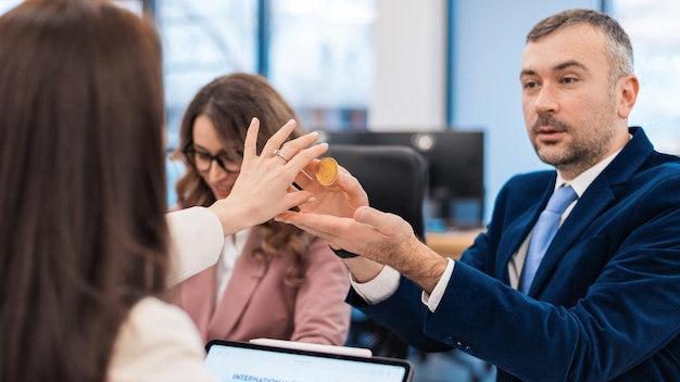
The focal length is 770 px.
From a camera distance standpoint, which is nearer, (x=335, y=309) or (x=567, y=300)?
(x=567, y=300)

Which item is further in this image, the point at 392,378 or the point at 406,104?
the point at 406,104

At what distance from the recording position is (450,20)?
5598 millimetres

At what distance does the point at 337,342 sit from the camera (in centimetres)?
167

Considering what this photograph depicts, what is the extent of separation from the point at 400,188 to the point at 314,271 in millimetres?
351

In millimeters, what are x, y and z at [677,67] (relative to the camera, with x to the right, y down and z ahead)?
(2168, -792, 4973)

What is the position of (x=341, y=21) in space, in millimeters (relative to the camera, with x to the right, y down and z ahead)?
(13, -1318, 6000)

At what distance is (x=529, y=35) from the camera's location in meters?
1.62

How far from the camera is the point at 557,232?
1.43 meters

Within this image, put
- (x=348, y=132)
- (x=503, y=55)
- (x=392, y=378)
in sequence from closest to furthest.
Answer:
(x=392, y=378)
(x=348, y=132)
(x=503, y=55)

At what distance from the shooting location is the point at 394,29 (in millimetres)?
5488

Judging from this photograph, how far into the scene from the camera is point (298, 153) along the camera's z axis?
127 cm

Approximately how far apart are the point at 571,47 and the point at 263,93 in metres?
0.71

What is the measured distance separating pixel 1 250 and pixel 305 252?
1.07m

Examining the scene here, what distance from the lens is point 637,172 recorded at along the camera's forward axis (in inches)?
57.1

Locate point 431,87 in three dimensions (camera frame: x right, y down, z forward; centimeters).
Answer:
(65, -73, 545)

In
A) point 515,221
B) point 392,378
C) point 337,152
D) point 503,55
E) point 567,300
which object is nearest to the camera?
point 392,378

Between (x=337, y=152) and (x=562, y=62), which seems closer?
(x=562, y=62)

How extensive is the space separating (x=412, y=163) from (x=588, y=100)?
1.72 ft

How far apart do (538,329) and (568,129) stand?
484mm

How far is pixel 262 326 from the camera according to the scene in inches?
66.5

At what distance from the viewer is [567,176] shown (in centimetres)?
155

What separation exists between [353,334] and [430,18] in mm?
2927
